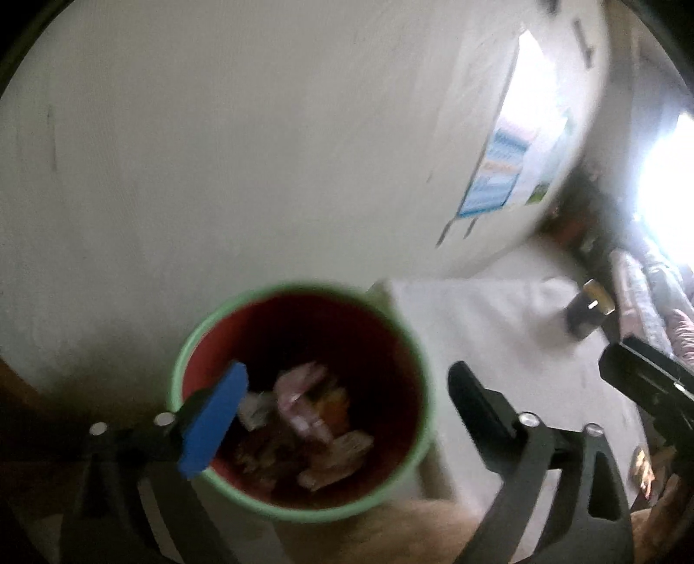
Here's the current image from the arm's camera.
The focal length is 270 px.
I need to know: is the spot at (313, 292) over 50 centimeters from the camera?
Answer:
No
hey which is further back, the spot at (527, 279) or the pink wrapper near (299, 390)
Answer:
The spot at (527, 279)
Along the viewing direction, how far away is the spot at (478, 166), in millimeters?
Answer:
575 millimeters
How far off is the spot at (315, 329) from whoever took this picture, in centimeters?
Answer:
32.0 centimeters
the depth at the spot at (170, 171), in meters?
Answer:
0.214 meters
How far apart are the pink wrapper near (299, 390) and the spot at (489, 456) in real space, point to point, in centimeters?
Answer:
25.6 centimeters
